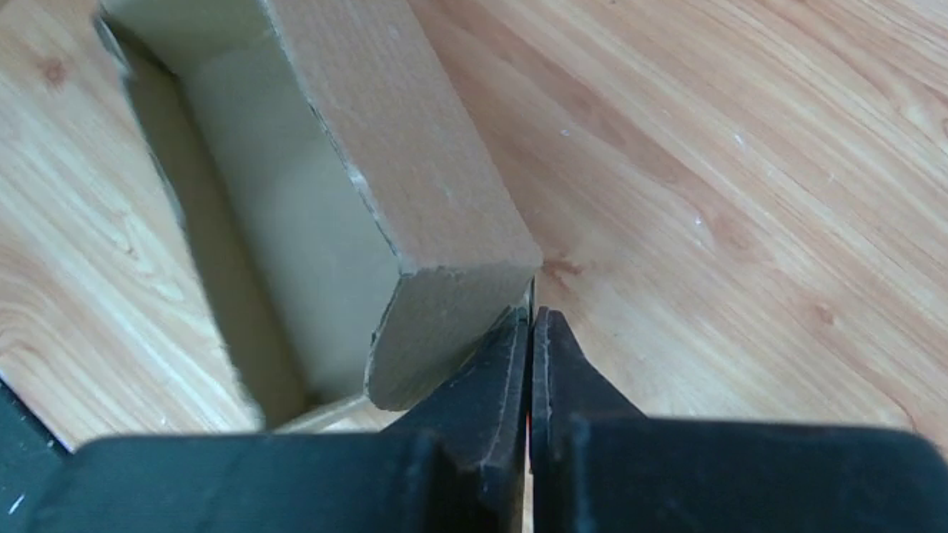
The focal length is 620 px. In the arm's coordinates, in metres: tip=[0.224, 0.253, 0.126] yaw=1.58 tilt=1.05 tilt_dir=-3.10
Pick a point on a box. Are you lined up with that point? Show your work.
Box: pixel (363, 249)
Going straight down, the gripper lands at: (535, 338)
Error right in the image ≈ -0.075 m
Error up in the image ≈ 0.039 m
Image right, in the arm's axes = (cos(yaw), sin(yaw)) = (cos(1.58), sin(1.58)) = (-0.009, 1.000)
Image up, in the arm's axes = (-sin(yaw), cos(yaw)) = (-1.000, -0.009)
Move = error right × image right + error up × image up = -0.075 × (-0.009, 1.000) + 0.039 × (-1.000, -0.009) = (-0.038, -0.075) m
New position = tip + move = (0.224, 0.253) + (-0.038, -0.075) = (0.186, 0.178) m
Distance to move = √((-0.038)² + (-0.075)²) = 0.084 m
Lined up (within 0.02 m)? 0.084 ≥ 0.02, so no
